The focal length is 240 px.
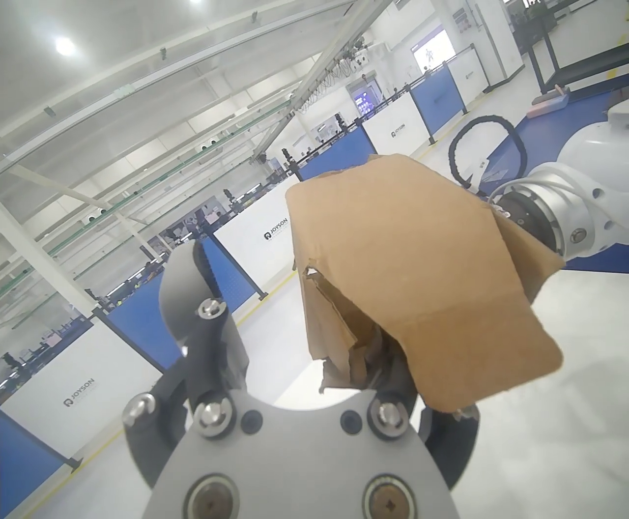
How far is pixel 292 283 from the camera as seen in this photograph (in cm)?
321.8

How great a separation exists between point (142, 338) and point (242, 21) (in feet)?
18.48

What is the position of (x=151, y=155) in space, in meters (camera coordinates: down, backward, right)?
(-2.290, -5.012, -3.394)

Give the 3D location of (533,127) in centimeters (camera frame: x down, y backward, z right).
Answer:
(-43.9, -71.6, 75.8)

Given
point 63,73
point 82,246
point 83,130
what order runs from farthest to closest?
point 82,246
point 83,130
point 63,73

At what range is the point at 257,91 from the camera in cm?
549.3

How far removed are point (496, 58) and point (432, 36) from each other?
144.2cm

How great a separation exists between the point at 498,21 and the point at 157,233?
8.11 metres

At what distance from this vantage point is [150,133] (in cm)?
453.9

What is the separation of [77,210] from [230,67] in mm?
4249

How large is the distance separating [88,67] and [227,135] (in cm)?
269.5

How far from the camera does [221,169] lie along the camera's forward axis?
553.7 centimetres

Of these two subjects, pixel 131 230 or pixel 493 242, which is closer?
pixel 493 242

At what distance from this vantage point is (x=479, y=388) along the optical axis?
0.07 m

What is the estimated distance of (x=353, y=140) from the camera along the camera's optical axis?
3623 millimetres

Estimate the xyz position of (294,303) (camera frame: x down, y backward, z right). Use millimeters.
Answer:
(514, -2714, -129)

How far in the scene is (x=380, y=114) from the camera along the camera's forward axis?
149.13 inches

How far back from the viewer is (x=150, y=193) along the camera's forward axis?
511.4 cm

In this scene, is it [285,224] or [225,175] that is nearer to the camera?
[285,224]

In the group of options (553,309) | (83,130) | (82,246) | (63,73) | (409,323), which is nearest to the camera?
(409,323)

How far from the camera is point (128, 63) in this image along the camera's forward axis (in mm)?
3518

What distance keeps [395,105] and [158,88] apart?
14.431ft

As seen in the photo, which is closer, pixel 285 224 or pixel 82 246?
pixel 285 224
